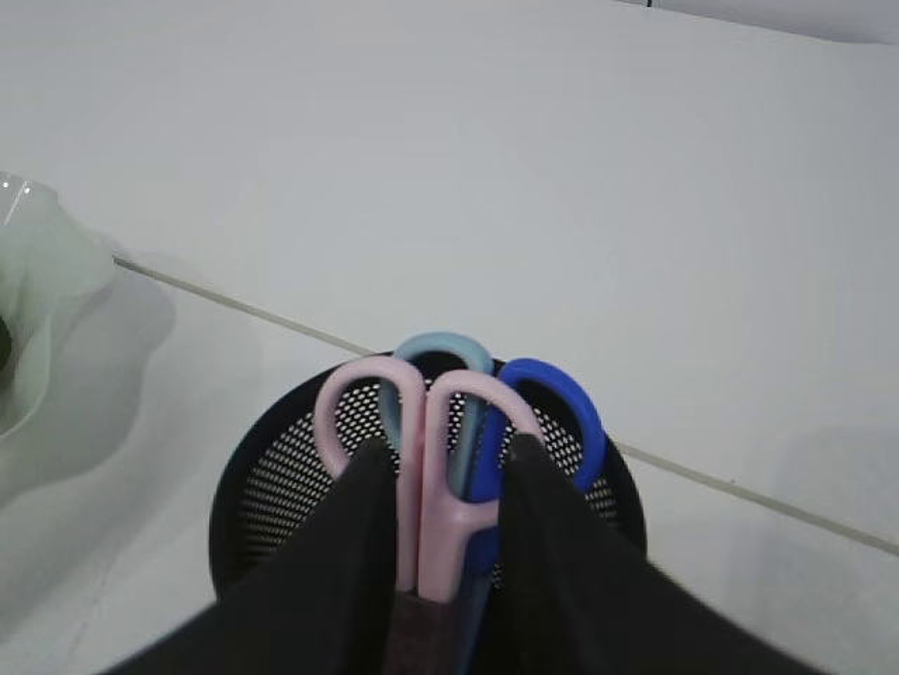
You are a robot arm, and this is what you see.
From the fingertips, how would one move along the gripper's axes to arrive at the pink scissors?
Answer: 0.1 inches to the left / 0.8 inches down / 0.2 inches forward
